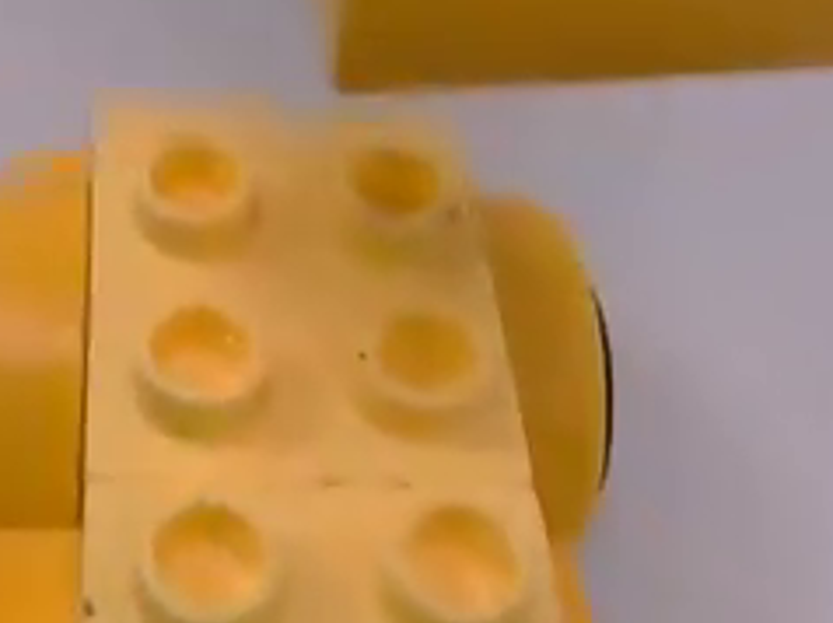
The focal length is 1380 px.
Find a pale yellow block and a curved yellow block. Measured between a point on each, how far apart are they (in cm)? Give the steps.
Pale yellow block: pixel (295, 320), depth ≈ 10.5 cm
Curved yellow block: pixel (15, 351), depth ≈ 10.6 cm
Difference across the image ≈ 2.2 cm
Depth difference = 10.6 − 10.5 = 0.1 cm
Total distance = √(difference across the image² + depth difference²) = √(2.2² + 0.1²) = 2.2 cm
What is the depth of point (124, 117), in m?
0.117
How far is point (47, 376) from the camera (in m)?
0.106
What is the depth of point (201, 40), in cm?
18.7
